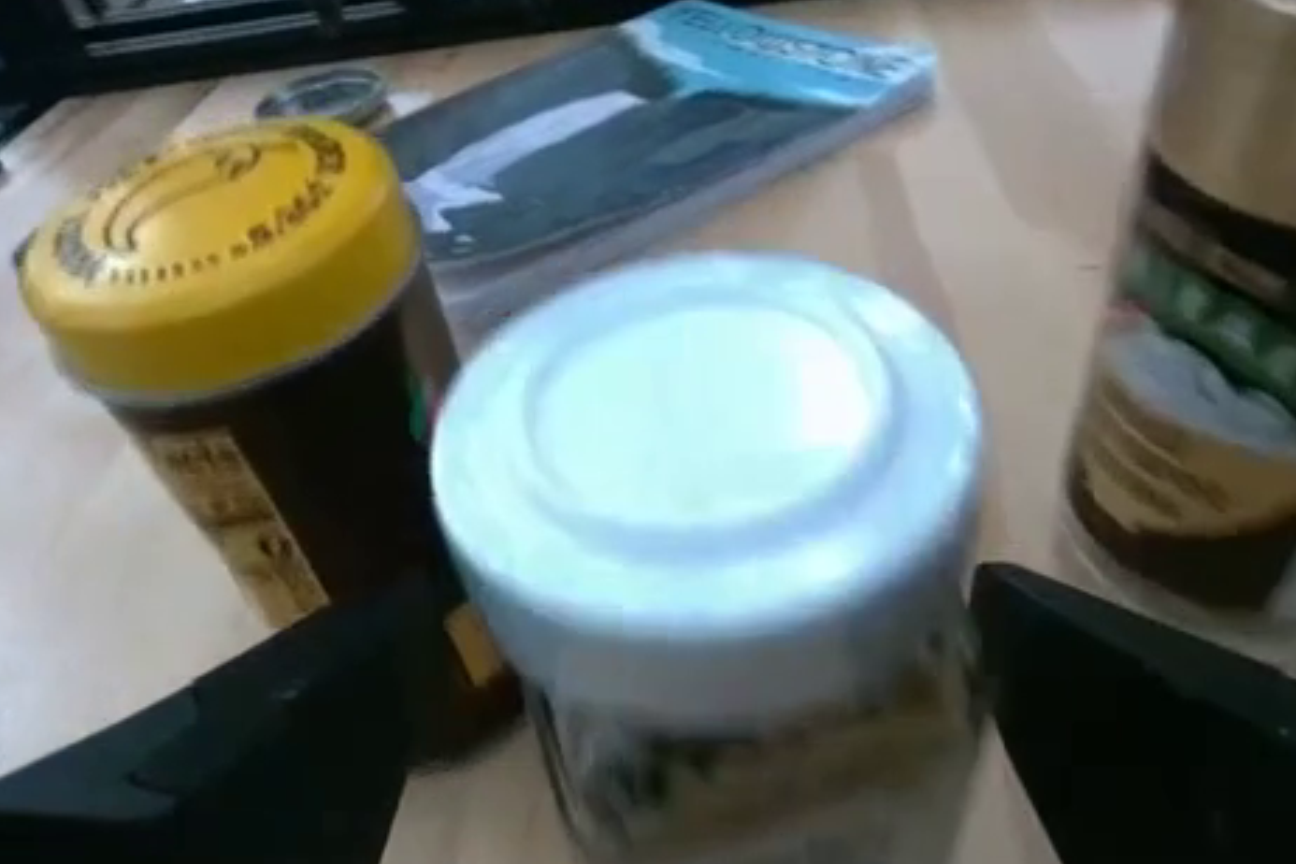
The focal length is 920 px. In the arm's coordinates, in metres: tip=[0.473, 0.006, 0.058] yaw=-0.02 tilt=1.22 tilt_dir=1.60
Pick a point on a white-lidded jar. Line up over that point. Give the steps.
White-lidded jar: pixel (705, 492)
Where the gripper would land: (709, 617)
Gap right in the image ≈ 0.001 m
Gap up in the image ≈ -0.016 m (as if seen from straight overhead; perspective puts the point's pixel above the landing spot)
Image right, in the arm's axes = (cos(yaw), sin(yaw)) = (cos(-0.02), sin(-0.02)) = (1.000, -0.020)
Image up, in the arm's axes = (-sin(yaw), cos(yaw)) = (0.020, 1.000)
Move = gap right * image right + gap up * image up = 0.001 * (1.000, -0.020) + (-0.016) * (0.020, 1.000) = (0.001, -0.016) m
Target = tip + move = (0.473, 0.006) + (0.001, -0.016) = (0.474, -0.010) m
Distance to move = sqrt(0.001^2 + (-0.016)^2) = 0.016 m
Lined up before the move (within 0.02 m)? 0.016 < 0.02, so yes
